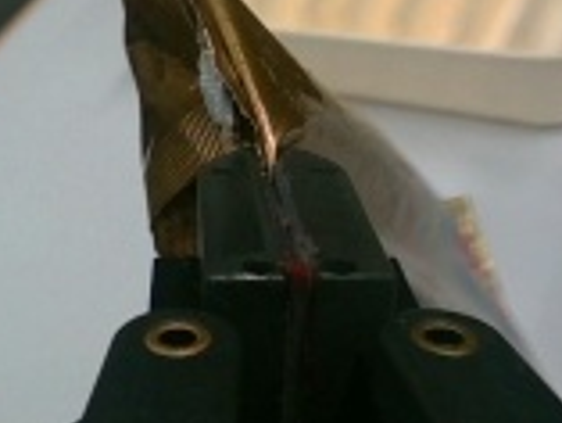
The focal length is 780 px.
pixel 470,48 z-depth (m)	0.35
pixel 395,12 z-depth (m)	0.37
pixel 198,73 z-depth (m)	0.13
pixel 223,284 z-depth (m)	0.08
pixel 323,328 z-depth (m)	0.08
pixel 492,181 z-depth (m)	0.37
